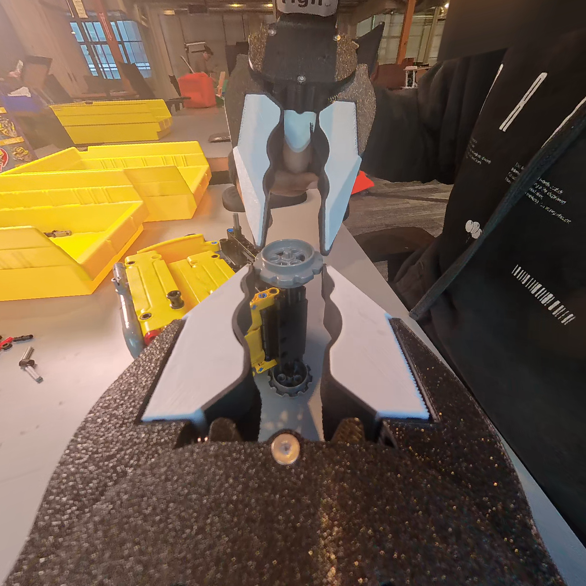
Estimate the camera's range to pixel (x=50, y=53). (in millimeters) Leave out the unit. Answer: 3539
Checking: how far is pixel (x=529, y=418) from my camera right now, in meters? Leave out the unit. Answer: 0.168
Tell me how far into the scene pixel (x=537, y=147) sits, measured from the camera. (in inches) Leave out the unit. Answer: 6.7
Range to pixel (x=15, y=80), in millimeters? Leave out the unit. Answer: 2194
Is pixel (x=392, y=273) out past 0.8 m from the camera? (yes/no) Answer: No.
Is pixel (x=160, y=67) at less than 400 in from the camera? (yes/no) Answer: Yes.
